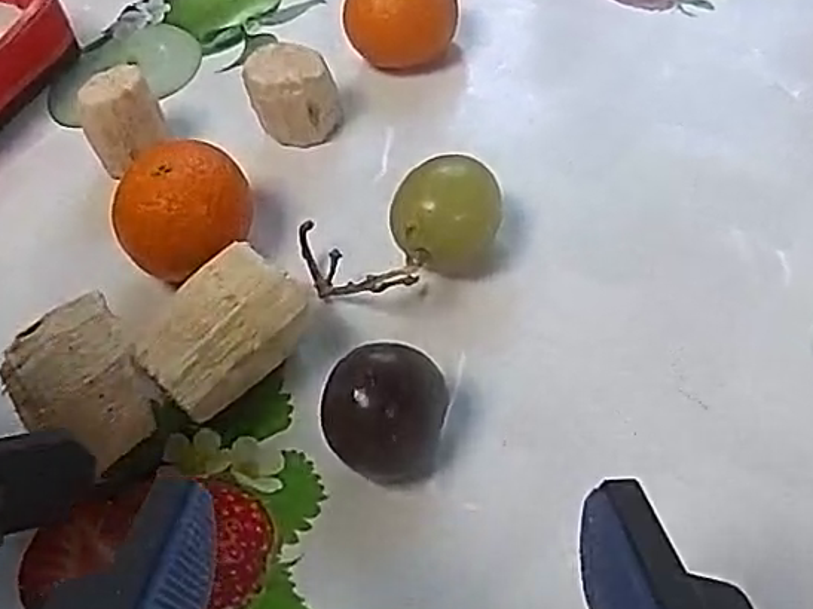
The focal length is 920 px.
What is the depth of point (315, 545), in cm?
18.3
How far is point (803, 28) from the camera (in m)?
0.268
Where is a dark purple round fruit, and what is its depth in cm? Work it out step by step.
Pixel: (381, 410)
Opposite edges: (368, 476), (397, 344)
Size in pixels = sqrt((397 - 368)**2 + (476 - 344)**2) = 135 px
True size ~ 2.8 cm
Distance from the camera = focal length * true size / size in pixels = 920 * 2.8 / 135 = 19.1 cm
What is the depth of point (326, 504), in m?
0.189
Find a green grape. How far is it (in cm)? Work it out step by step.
Pixel: (446, 202)
Opposite edges: (428, 267), (465, 156)
Size in pixels = sqrt((465 - 428)**2 + (267 - 156)**2) = 117 px
True size ~ 2.8 cm
Distance from the camera = focal length * true size / size in pixels = 920 * 2.8 / 117 = 22.0 cm
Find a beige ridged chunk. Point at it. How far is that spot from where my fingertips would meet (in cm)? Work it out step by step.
Where the fingertips would meet: at (399, 515), depth ~ 12.9 cm
Beige ridged chunk: at (240, 317), depth ~ 19.5 cm
Forward = object depth - fingertip depth = 19.5 - 12.9 = 6.6 cm
Right of the fingertips ~ -3.4 cm
Down from the fingertips ~ -2.5 cm
Total distance = sqrt(forward**2 + right**2 + down**2) = sqrt(6.6**2 + (-3.4)**2 + (-2.5)**2) = 7.8 cm
